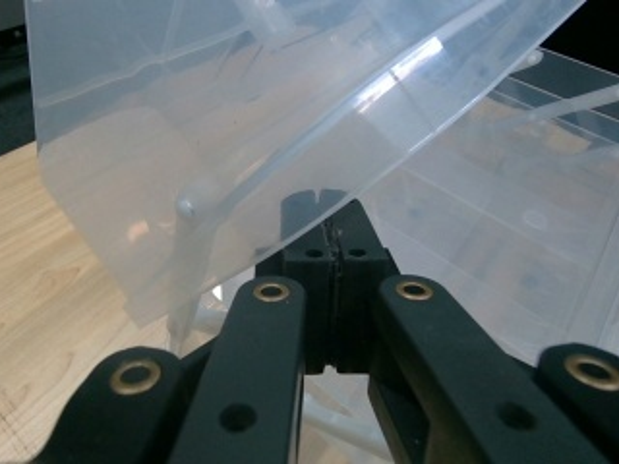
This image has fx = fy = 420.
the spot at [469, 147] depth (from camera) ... 474 mm
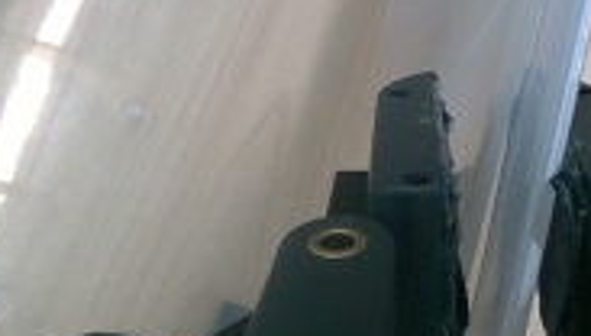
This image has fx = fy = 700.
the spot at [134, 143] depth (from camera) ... 177 mm
